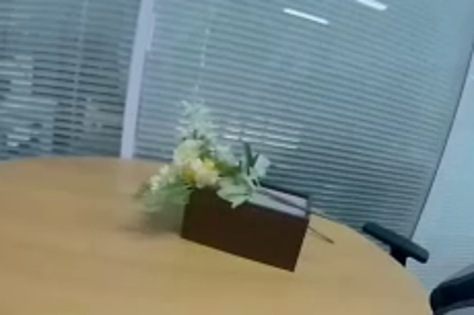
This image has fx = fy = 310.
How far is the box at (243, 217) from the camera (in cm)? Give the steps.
Actual size ≈ 18.8 cm
Edge pixels: (189, 201), (304, 236)
Size in pixels = √((304 - 189)² + (236 - 201)²) = 120 px
Distance = focal length × actual size / size in pixels = 310 × 18.8 / 120 = 48.6 cm
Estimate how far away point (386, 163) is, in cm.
105.1
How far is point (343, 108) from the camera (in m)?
0.950
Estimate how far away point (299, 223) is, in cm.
47.1
